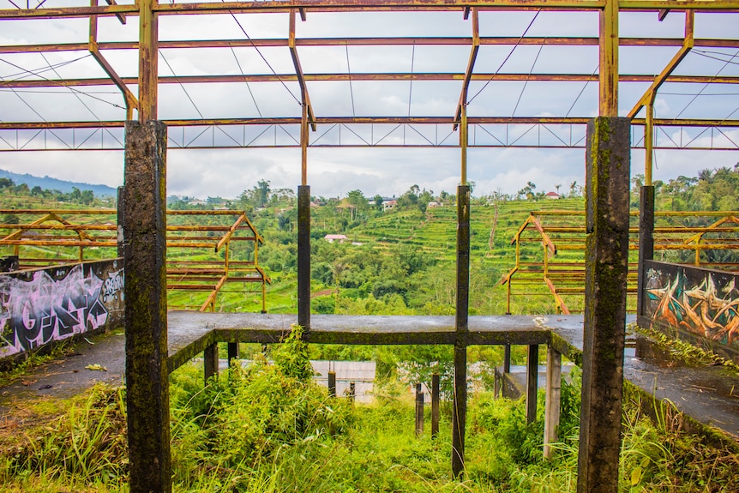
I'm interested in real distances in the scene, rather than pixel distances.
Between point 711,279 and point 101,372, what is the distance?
8.65 m

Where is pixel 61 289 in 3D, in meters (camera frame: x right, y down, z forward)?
(-4.69, 0.65, 6.67)

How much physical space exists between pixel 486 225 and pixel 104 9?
3494cm

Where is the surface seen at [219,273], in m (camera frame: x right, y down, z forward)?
(-3.33, 0.61, 9.71)

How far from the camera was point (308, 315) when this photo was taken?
7.37 m

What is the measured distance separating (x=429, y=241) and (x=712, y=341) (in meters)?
30.6

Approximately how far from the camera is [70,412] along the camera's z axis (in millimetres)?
4383

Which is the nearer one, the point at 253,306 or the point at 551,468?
the point at 551,468

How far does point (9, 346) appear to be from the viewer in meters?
5.71

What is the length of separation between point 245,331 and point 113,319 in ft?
8.52

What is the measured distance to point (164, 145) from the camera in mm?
3453

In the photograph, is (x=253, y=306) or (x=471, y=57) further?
(x=253, y=306)

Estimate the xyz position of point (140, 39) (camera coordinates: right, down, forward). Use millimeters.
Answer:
(-1856, -1679, 3551)

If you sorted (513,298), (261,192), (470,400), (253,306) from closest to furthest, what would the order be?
1. (470,400)
2. (513,298)
3. (253,306)
4. (261,192)

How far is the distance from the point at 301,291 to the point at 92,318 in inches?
139

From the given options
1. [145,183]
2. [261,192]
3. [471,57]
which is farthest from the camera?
[261,192]

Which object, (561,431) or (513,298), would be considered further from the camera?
(513,298)

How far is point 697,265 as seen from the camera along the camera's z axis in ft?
24.8

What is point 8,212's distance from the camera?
27.3 feet

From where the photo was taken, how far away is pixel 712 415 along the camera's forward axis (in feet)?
14.6

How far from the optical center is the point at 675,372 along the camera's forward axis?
228 inches

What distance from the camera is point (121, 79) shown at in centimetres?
876

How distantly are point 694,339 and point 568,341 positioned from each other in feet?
6.23
